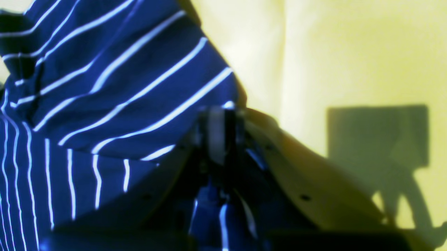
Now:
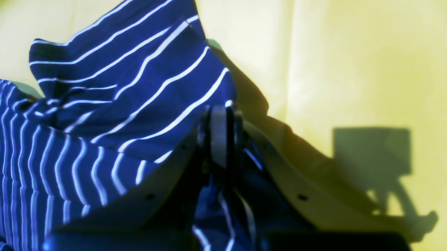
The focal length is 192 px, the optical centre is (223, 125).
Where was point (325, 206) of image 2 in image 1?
on the gripper
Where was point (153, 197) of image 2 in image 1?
on the gripper
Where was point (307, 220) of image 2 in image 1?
on the gripper
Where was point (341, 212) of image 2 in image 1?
on the gripper
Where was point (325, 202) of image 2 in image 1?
on the gripper
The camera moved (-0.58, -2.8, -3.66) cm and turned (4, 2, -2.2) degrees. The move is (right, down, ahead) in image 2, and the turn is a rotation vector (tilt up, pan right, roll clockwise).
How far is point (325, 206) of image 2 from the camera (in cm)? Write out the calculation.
In image 1: it moves with the camera, so can't triangulate
Estimated depth ≈ 5.5 cm
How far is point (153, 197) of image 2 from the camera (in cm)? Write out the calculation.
In image 1: it moves with the camera, so can't triangulate
Estimated depth ≈ 5.8 cm
